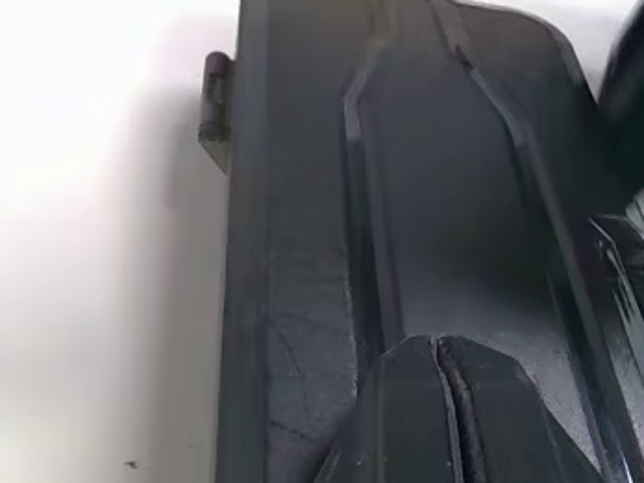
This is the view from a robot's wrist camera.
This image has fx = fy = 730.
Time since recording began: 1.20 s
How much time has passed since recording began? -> 1.20 s
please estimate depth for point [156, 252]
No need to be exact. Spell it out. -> One hundred forty-five millimetres.
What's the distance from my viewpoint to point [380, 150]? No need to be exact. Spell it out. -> One hundred twenty-nine millimetres.
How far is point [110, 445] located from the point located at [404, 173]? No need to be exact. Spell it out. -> Sixty-six millimetres.
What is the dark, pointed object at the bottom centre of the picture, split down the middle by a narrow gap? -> the gripper's fingers
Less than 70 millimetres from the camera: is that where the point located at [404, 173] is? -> Nope.
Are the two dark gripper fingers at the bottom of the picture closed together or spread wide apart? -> closed together
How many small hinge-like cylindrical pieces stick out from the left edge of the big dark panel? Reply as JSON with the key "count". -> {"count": 1}
